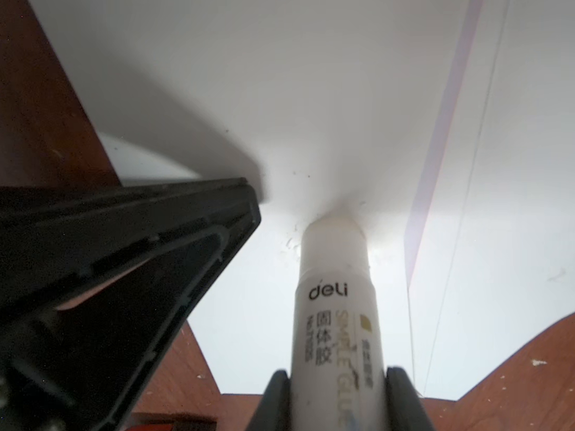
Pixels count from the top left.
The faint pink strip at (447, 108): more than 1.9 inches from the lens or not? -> Yes.
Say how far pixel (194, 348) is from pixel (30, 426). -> Around 3.9 inches.
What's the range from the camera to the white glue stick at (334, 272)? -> Around 4.1 inches.
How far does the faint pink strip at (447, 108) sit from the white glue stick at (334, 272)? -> Around 2.1 inches.
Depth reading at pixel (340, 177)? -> Around 4.2 inches.
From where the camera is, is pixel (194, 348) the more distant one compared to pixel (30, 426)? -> Yes.
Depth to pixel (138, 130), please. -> Around 4.2 inches.
